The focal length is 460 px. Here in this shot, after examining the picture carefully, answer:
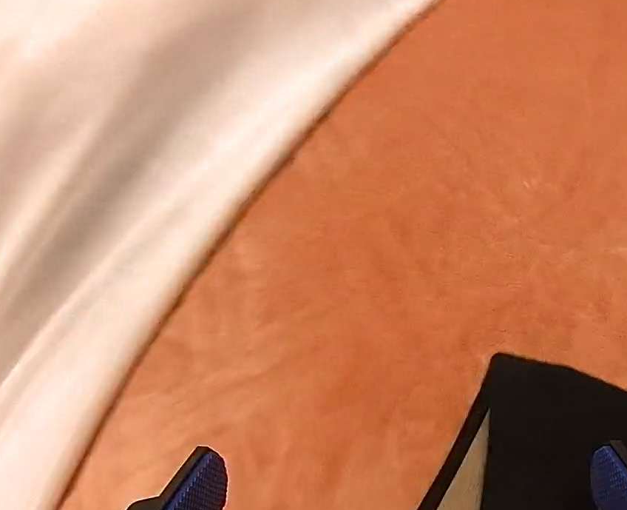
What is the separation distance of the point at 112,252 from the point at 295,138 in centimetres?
13.4

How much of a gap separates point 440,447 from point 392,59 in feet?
0.944

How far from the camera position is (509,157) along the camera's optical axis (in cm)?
20.9

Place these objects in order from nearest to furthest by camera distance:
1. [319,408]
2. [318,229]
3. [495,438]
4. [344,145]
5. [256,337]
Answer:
[495,438] < [319,408] < [256,337] < [318,229] < [344,145]

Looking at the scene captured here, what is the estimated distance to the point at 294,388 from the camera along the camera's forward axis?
17.1 centimetres

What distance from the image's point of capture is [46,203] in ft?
0.876

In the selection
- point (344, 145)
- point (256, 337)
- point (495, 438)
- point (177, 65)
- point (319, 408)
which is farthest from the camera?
point (177, 65)

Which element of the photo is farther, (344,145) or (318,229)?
(344,145)

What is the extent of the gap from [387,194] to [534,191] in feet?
0.233

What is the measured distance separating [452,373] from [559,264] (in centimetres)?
6.2

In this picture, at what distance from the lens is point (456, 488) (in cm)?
12.0

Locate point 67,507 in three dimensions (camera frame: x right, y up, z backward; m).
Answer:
(-0.128, -0.113, -0.176)

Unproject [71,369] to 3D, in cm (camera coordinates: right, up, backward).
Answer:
(-13.5, -5.5, -22.0)

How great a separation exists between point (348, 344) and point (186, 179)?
16.7 cm

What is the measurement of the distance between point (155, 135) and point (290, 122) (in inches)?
3.81

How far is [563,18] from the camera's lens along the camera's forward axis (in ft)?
0.995

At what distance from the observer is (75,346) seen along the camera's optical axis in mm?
228

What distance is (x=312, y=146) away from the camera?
27.9 cm

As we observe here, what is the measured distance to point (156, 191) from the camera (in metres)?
0.283

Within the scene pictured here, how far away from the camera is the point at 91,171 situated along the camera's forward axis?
11.22 inches

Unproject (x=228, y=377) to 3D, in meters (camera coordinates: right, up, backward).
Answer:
(-0.037, -0.050, -0.187)

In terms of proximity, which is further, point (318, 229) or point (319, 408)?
point (318, 229)

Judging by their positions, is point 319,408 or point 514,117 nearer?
point 319,408
